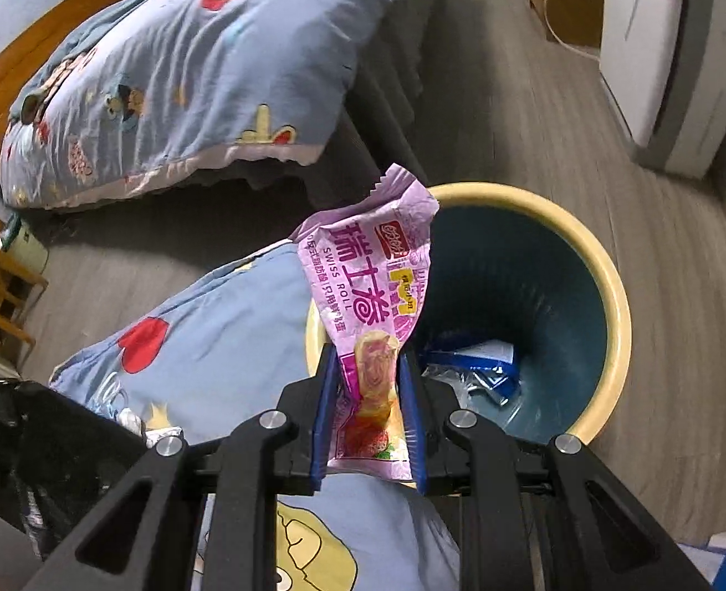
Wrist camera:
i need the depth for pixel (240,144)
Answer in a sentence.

Pixel (240,144) lies at roughly 31.2 centimeters from the camera.

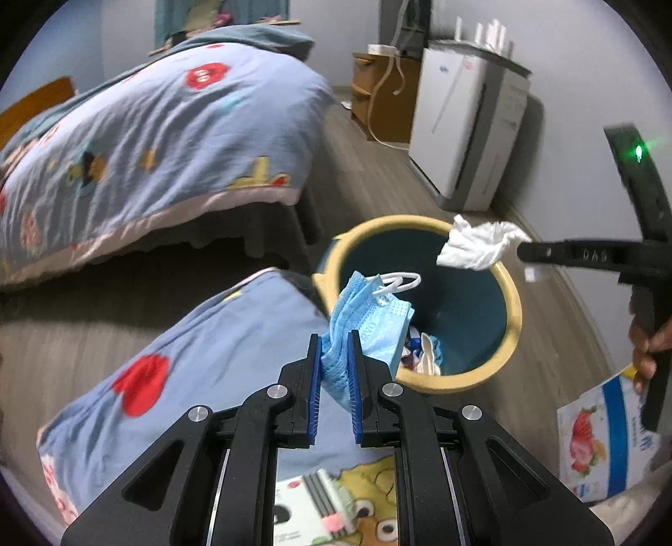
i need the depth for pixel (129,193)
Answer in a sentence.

Pixel (129,193) lies at roughly 33.9 centimeters from the camera.

